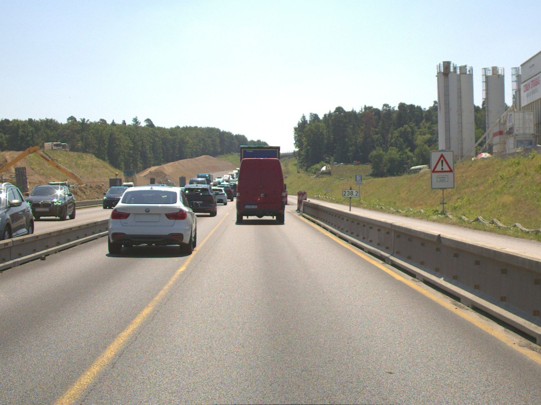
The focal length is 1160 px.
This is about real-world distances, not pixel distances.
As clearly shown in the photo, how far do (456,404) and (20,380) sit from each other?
132 inches

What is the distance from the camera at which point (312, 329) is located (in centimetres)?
1223

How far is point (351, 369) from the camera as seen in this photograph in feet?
31.4

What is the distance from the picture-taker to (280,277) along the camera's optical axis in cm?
1910

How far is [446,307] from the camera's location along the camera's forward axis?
14.7 meters

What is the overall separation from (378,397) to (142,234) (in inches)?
629

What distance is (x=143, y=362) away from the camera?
995 centimetres

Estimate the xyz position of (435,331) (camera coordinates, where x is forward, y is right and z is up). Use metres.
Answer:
(12.17, 1.73, -1.35)

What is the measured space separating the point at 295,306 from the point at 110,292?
3.14 metres

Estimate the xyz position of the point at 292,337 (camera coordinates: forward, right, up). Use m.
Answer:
(11.56, 0.22, -1.34)

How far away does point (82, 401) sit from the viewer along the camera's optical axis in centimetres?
818

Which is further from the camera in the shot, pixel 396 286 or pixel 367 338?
pixel 396 286

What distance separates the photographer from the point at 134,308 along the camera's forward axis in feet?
46.8

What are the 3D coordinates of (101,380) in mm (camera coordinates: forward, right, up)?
(9046, -1317, -1382)

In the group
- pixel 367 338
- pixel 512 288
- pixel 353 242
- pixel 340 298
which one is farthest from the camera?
pixel 353 242

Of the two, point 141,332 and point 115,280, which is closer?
point 141,332

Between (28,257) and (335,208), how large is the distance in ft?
68.6

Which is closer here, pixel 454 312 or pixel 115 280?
pixel 454 312

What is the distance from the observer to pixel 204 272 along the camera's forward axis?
20.2m

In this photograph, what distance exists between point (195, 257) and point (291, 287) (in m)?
7.24

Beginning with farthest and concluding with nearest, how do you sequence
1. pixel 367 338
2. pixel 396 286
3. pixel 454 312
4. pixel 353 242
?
1. pixel 353 242
2. pixel 396 286
3. pixel 454 312
4. pixel 367 338

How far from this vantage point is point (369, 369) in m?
9.80

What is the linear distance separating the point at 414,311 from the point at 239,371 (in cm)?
521
